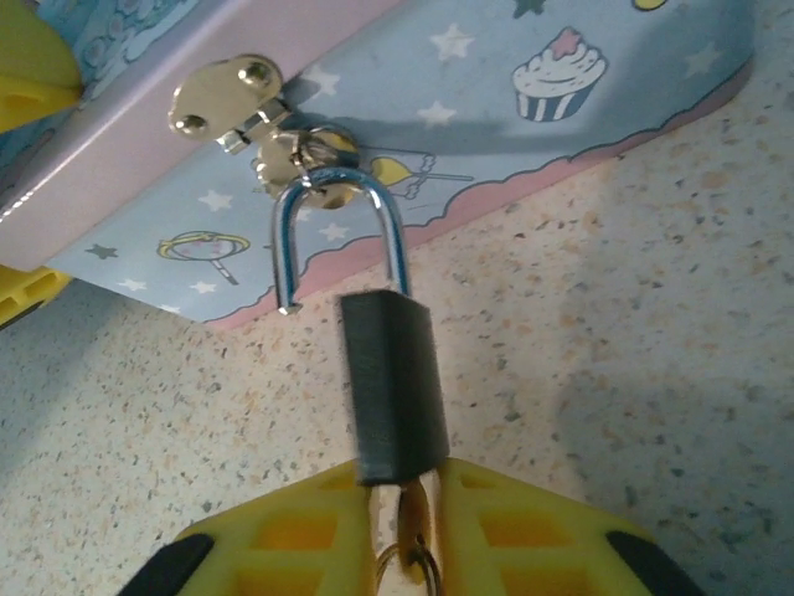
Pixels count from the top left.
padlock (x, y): <392, 385>
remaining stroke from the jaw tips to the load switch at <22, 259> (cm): not in frame
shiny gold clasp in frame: yes
